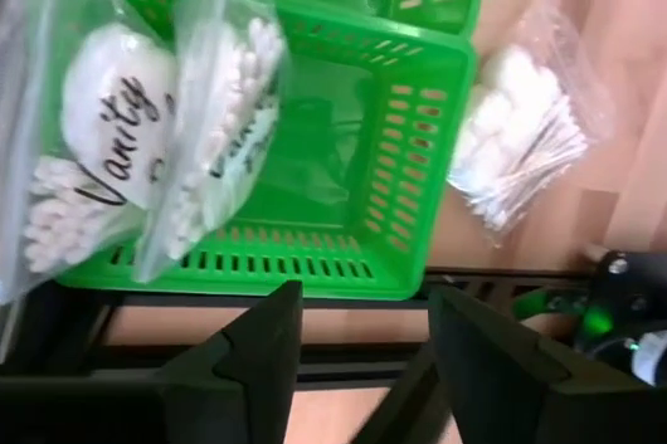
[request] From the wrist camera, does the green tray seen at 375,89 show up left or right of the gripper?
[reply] It's right for the green tray seen at 375,89.
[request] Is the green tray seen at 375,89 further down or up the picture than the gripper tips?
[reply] In the picture, the green tray seen at 375,89 appears further up.
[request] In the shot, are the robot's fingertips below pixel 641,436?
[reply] No.
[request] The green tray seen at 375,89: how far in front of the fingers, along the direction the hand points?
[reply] Estimated 0.125 m.
